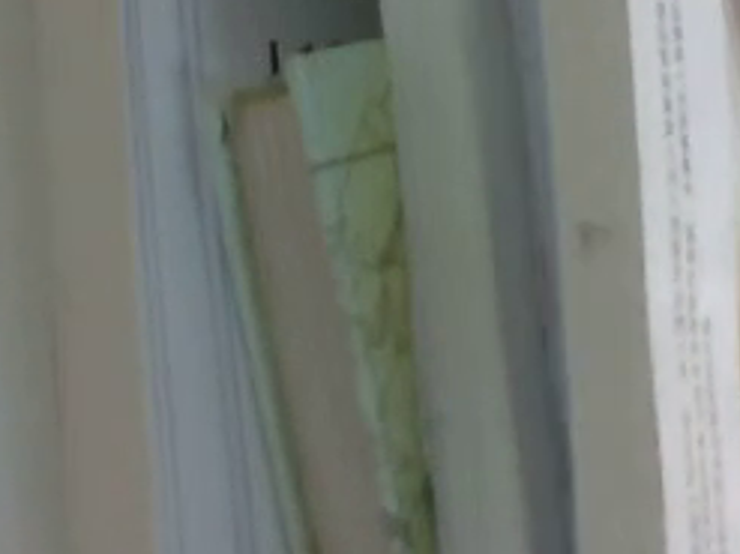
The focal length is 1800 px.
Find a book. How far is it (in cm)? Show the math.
Location: (316, 226)
Edge pixels: (276, 459), (422, 445)
Size in pixels = √((422 - 276)² + (459 - 445)²) = 147 px
Real size ≈ 2.5 cm
Distance = focal length · real size / size in pixels = 1800 · 2.5 / 147 = 30.6 cm
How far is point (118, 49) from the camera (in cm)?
30.4
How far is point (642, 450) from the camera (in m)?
0.27
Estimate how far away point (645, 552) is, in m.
0.27
